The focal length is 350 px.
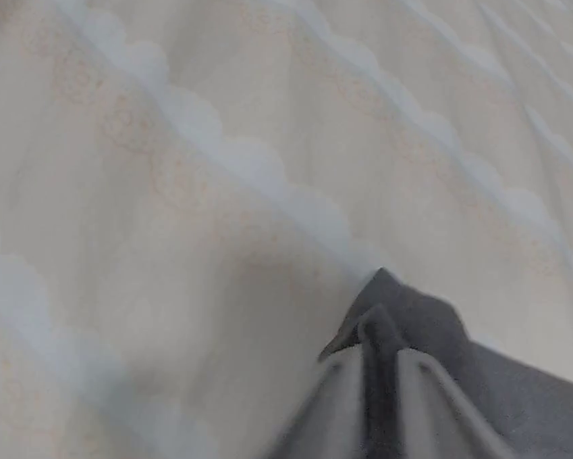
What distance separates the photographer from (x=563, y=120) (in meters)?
0.18

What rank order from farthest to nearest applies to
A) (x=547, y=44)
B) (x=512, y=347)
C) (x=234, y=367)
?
(x=547, y=44) > (x=512, y=347) > (x=234, y=367)

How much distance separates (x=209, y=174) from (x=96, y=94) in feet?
0.17

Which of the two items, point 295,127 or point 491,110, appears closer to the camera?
point 295,127

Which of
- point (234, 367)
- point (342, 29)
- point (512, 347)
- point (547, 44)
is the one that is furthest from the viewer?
point (547, 44)

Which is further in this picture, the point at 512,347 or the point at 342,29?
the point at 342,29

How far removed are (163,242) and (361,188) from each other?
0.231ft

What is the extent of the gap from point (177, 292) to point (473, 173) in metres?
0.13

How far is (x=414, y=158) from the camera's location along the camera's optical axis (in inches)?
5.44

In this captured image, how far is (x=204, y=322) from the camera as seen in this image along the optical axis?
0.10 meters

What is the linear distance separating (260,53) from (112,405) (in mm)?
131

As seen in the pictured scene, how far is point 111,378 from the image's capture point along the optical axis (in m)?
0.09

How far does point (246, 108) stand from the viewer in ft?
0.41

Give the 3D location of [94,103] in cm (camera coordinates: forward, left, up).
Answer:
(11.3, 6.8, 4.0)

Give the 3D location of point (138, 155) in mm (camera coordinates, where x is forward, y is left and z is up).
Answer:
(112, 49, 22)

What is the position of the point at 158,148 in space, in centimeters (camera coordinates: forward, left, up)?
(11.5, 4.3, 2.5)

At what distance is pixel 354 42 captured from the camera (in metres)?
0.15

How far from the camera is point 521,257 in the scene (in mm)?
136

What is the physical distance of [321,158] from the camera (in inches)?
5.01

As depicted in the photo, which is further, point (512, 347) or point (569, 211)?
point (569, 211)

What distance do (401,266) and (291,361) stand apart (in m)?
0.05

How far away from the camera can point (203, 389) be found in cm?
9.6

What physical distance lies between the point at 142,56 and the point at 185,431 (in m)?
0.12
